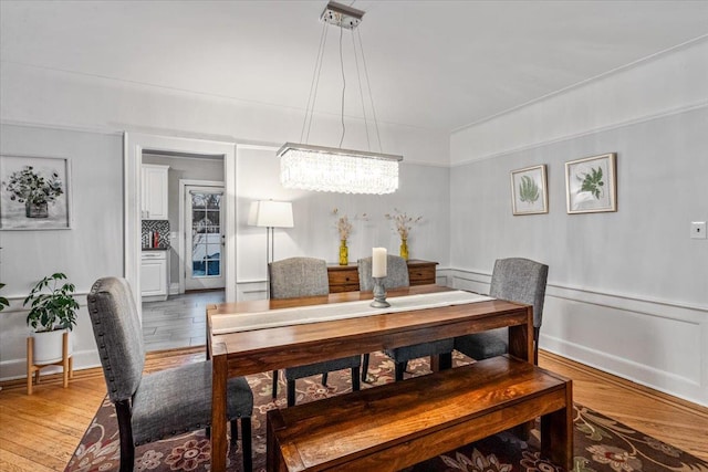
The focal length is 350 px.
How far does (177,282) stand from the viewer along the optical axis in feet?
21.5

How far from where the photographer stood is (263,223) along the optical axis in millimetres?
3373

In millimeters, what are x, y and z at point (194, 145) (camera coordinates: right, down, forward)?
(-1573, -892, 3428)

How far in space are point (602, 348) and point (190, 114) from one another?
4.38 m

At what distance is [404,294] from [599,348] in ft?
6.45

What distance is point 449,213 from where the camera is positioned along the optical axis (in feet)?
15.7

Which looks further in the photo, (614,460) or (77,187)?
(77,187)

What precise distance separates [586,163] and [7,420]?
4.84 m

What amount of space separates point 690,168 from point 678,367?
147 centimetres

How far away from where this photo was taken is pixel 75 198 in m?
3.06

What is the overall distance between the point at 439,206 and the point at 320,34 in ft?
9.52

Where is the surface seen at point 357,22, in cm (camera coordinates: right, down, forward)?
(2, -133, 217)

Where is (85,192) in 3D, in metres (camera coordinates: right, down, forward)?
(-2.38, -0.38, 3.09)

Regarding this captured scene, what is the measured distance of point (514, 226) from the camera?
3.89m

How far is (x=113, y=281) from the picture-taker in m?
1.70

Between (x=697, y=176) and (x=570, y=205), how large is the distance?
907mm

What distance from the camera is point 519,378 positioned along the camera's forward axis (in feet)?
6.17

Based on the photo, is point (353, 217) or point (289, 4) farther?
point (353, 217)

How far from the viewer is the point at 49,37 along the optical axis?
94.0 inches

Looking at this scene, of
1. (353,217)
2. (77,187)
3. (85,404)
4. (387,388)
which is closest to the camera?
(387,388)

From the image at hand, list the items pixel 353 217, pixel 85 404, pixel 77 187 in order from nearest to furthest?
pixel 85 404 → pixel 77 187 → pixel 353 217

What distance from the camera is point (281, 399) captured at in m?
2.57
